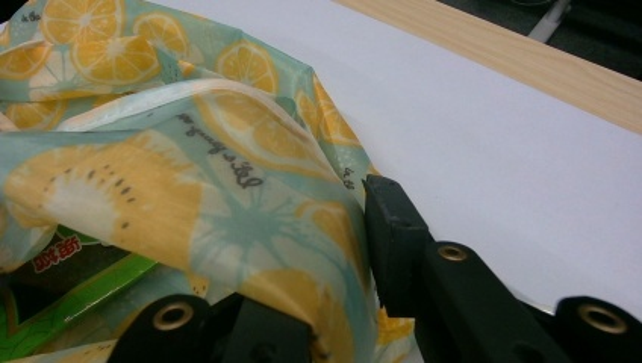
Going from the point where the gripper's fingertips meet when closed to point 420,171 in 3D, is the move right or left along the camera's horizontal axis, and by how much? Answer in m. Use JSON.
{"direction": "right", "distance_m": 0.054}

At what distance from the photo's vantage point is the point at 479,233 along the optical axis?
0.615ft

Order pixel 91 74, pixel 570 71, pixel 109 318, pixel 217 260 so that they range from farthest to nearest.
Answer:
pixel 570 71 > pixel 91 74 > pixel 109 318 > pixel 217 260

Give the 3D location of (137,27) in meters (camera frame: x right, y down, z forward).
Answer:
(-0.108, -0.090, 0.193)

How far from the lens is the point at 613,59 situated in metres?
1.232

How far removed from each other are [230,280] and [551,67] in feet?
1.092

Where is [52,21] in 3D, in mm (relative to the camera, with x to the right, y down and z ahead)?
(-159, -94, 193)

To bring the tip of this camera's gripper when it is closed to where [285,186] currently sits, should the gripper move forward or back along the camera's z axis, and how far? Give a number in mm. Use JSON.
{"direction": "back", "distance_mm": 31}

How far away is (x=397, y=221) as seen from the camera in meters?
0.075

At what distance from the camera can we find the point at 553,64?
287 mm

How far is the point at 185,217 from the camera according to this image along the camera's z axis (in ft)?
0.227

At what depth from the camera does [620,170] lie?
209 mm

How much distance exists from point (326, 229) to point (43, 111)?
7.68 inches

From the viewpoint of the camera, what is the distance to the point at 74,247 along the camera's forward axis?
16.1cm

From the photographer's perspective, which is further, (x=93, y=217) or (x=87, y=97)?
(x=87, y=97)

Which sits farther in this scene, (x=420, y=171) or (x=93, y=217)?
(x=420, y=171)

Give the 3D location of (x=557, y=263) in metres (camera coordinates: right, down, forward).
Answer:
(0.130, 0.045, 0.179)

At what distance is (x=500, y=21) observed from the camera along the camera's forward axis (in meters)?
1.347

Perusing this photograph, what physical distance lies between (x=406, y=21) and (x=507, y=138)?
0.513 feet

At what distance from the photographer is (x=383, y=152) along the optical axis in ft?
0.707

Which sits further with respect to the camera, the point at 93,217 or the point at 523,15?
the point at 523,15

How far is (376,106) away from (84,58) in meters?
0.180

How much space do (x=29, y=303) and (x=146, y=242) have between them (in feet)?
0.429

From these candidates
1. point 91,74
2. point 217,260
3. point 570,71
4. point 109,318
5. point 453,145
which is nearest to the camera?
point 217,260

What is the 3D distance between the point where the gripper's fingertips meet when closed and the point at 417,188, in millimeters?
103

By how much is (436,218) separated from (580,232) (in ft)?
0.270

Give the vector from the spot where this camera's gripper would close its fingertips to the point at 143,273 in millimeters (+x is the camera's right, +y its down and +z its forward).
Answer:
(-92, 37, 41)
